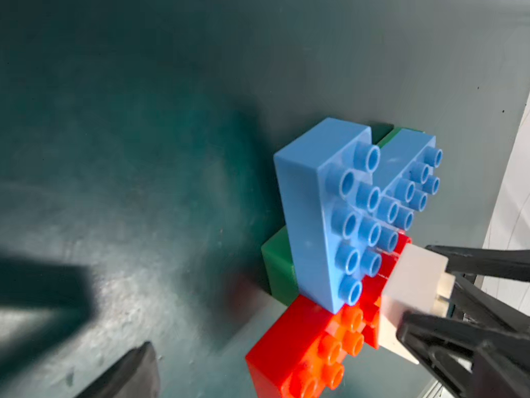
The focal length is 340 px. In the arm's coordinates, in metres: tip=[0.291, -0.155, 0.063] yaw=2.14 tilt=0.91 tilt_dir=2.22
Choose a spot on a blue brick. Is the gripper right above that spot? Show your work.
Blue brick: at (324, 165)
Spot straight below the gripper: (200, 290)
Gap right in the picture ≈ 0.025 m
Gap up in the picture ≈ 0.047 m
Picture right, in the arm's axes = (cos(yaw), sin(yaw)) = (cos(2.14), sin(2.14)) = (-0.539, 0.842)
Picture up, in the arm's axes = (-sin(yaw), cos(yaw)) = (-0.842, -0.539)
Move = gap right × picture right + gap up × picture up = 0.025 × (-0.539, 0.842) + 0.047 × (-0.842, -0.539) = (-0.053, -0.004) m
New position = tip + move = (0.291, -0.155) + (-0.053, -0.004) = (0.238, -0.159) m
Length of the move = √((-0.053)² + (-0.004)²) = 0.053 m
Lined up (within 0.02 m)? 0.053 ≥ 0.02, so no
